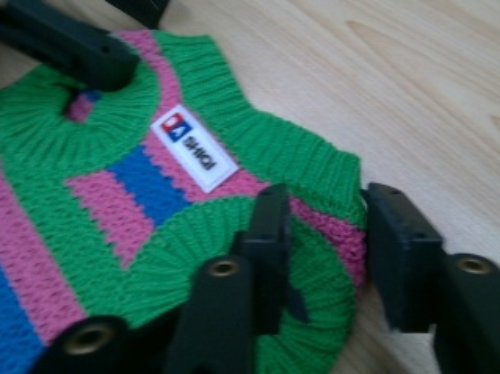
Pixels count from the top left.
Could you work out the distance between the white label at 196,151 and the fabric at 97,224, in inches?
Roughly 1.6 in
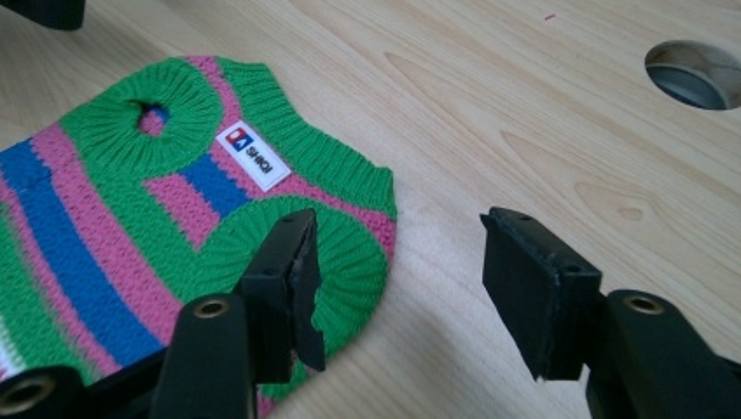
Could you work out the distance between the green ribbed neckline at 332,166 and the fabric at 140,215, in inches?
Roughly 3.2 in
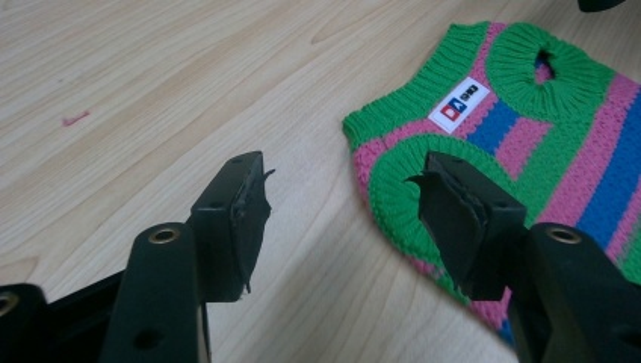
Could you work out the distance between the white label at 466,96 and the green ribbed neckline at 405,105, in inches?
Roughly 1.3 in
